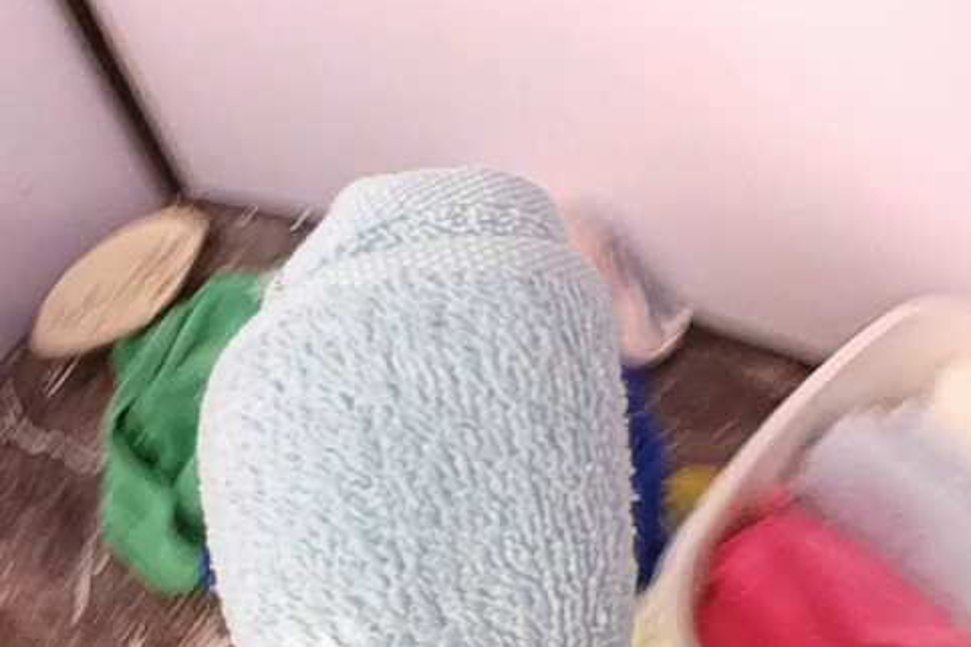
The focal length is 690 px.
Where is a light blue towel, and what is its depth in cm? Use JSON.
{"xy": [418, 458], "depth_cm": 7.0}
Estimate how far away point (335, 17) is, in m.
0.48
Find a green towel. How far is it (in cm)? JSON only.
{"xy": [154, 523], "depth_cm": 39.6}
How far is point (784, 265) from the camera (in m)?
0.40
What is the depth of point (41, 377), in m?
0.59
